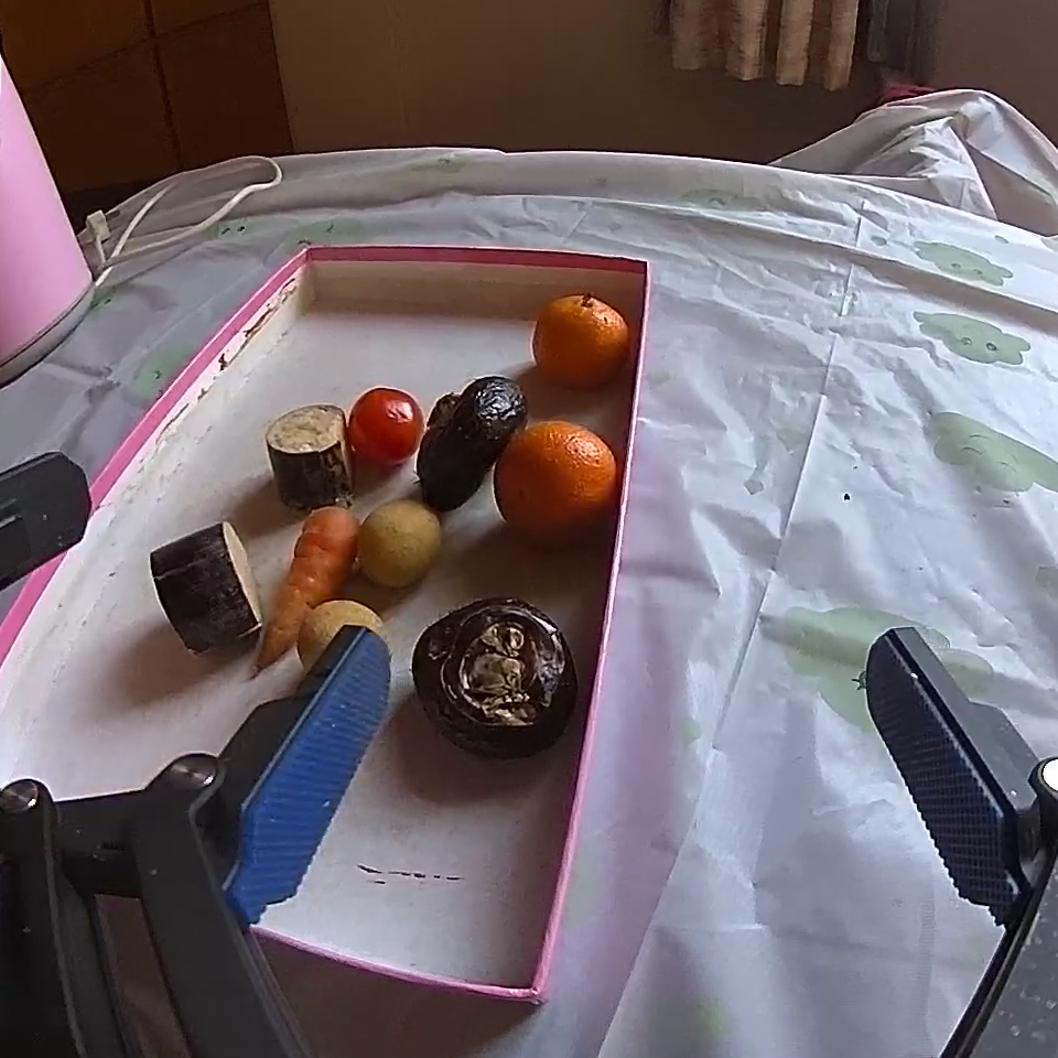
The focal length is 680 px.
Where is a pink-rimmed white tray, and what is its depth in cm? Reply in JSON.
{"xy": [439, 871], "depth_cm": 13.8}
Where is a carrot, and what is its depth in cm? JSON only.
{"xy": [322, 558], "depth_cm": 19.3}
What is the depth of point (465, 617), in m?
0.171
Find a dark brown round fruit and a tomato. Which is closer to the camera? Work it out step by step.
Dark brown round fruit: at (494, 672), depth ≈ 16.0 cm
Tomato: at (384, 418), depth ≈ 23.4 cm
Comparison: 16.0 < 23.4
Closer: dark brown round fruit
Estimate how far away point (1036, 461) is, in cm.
25.9
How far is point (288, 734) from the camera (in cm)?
7.8
